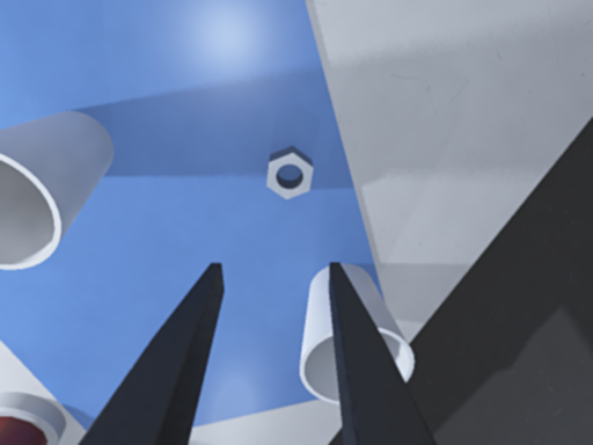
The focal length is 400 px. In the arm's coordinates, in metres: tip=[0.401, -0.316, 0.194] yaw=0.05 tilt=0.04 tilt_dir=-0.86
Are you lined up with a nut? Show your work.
Nut: at (292, 184)
Where the gripper would land: (279, 167)
Error right in the image ≈ 0.009 m
Error up in the image ≈ -0.017 m
Image right, in the arm's axes = (cos(yaw), sin(yaw)) = (cos(0.05), sin(0.05)) = (0.999, 0.050)
Image up, in the arm's axes = (-sin(yaw), cos(yaw)) = (-0.050, 0.999)
Move = error right × image right + error up × image up = 0.009 × (0.999, 0.050) + (-0.017) × (-0.050, 0.999) = (0.010, -0.017) m
Target = tip + move = (0.401, -0.316) + (0.010, -0.017) = (0.411, -0.333) m
Distance to move = √(0.010² + (-0.017)²) = 0.01972 m
Lined up (within 0.02 m)? 0.01972 < 0.02, so yes
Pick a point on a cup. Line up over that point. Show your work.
Cup: at (320, 328)
Where the gripper would land: (279, 167)
Error right in the image ≈ 0.026 m
Error up in the image ≈ -0.097 m
Image right, in the arm's axes = (cos(yaw), sin(yaw)) = (cos(0.05), sin(0.05)) = (0.999, 0.050)
Image up, in the arm's axes = (-sin(yaw), cos(yaw)) = (-0.050, 0.999)
Move = error right × image right + error up × image up = 0.026 × (0.999, 0.050) + (-0.097) × (-0.050, 0.999) = (0.031, -0.096) m
Target = tip + move = (0.401, -0.316) + (0.031, -0.096) = (0.432, -0.412) m
Distance to move = √(0.031² + (-0.096)²) = 0.101 m
Already lined up (within 0.02 m)? 0.101 ≥ 0.02, so no
